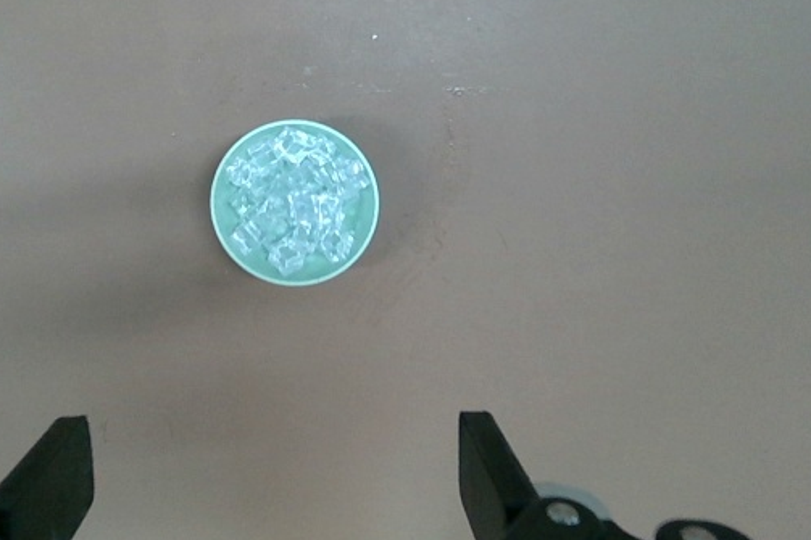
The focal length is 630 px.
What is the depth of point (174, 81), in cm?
53.3
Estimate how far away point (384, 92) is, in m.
0.532
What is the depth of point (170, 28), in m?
0.525
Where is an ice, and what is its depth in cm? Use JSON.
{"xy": [295, 207], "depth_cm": 51.1}
